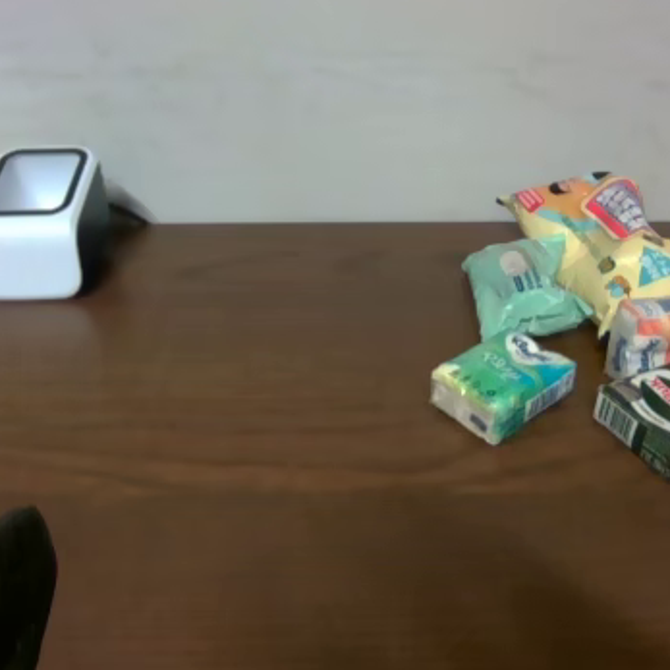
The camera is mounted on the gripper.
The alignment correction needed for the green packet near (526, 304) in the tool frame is 11.2 cm right and 9.4 cm down.
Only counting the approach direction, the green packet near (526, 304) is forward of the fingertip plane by 31.5 cm.
